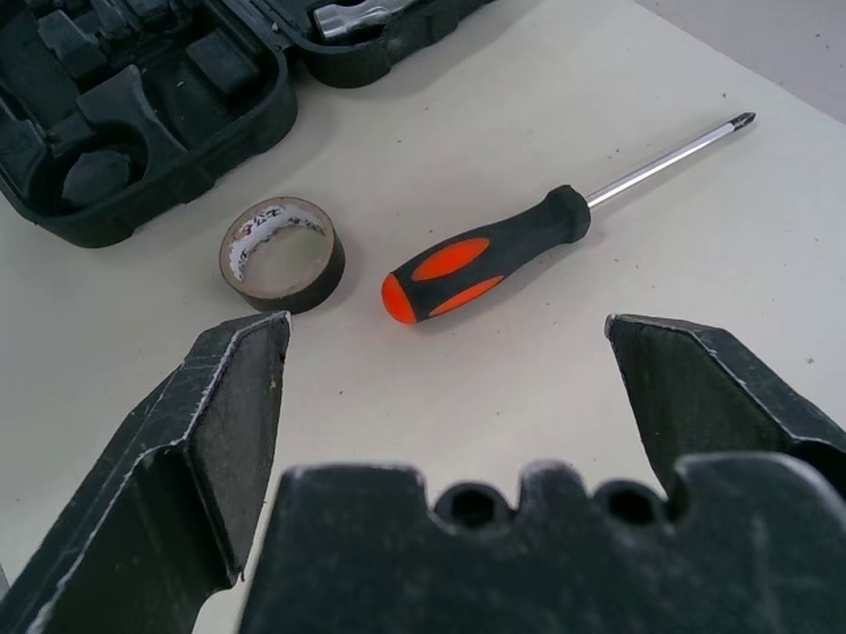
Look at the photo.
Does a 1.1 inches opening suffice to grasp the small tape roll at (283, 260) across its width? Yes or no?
no
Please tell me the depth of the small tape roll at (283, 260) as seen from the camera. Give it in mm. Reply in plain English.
The z-distance from the camera to the small tape roll at (283, 260) is 233 millimeters.
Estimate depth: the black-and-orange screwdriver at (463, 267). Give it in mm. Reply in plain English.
The camera sees the black-and-orange screwdriver at (463, 267) at a depth of 200 millimeters.
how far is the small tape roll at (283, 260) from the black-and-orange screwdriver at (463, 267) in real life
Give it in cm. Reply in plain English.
The distance from the black-and-orange screwdriver at (463, 267) to the small tape roll at (283, 260) is 8.4 centimeters.
